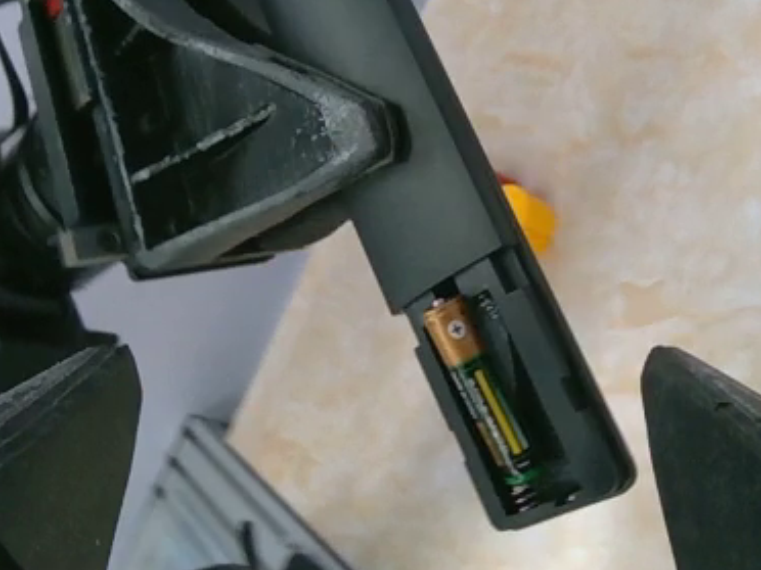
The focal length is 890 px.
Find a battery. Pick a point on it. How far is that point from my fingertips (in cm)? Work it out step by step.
Where the fingertips would meet: at (383, 363), depth: about 14.9 cm
Battery: at (453, 331), depth: about 19.1 cm
Ahead = object depth - fingertip depth = 19.1 - 14.9 = 4.2 cm
Right of the fingertips: about 1.4 cm
Down from the fingertips: about -0.1 cm
Distance = sqrt(ahead^2 + right^2 + down^2) = sqrt(4.2^2 + 1.4^2 + (-0.1)^2) = 4.4 cm
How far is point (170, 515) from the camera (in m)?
0.77
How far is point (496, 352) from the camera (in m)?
0.19
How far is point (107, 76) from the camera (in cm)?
24.1
